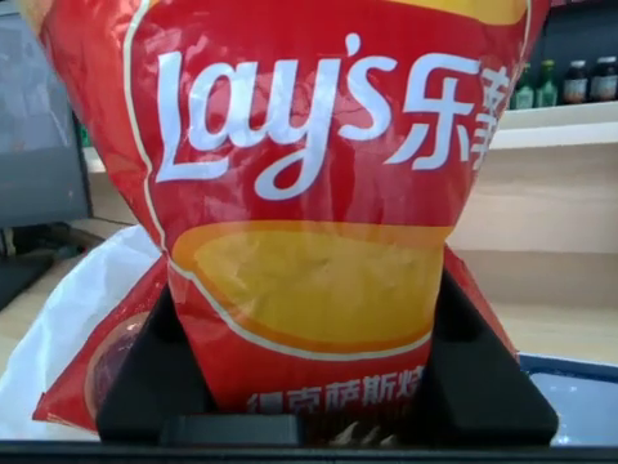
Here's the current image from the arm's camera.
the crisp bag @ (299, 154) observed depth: 57 mm
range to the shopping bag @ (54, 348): 238 mm
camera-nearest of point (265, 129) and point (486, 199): Point (265, 129)
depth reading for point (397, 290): 67 mm
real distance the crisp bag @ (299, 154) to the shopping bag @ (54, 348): 247 mm
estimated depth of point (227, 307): 63 mm
